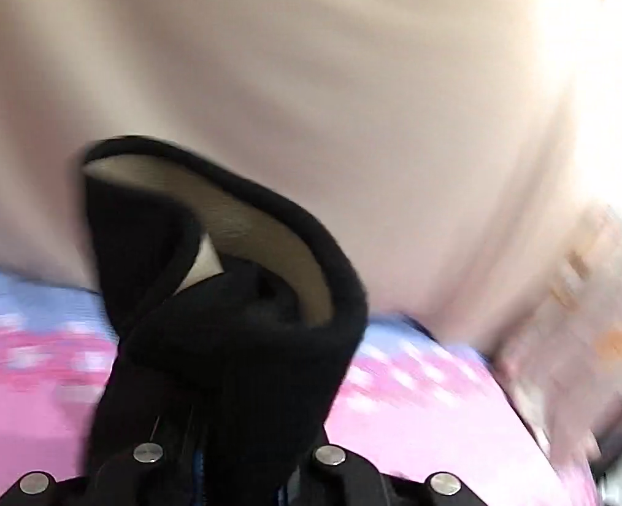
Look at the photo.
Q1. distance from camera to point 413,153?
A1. 0.459 m

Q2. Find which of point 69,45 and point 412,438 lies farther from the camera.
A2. point 412,438

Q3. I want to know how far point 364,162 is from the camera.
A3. 0.451 m

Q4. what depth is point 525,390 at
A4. 0.673 m

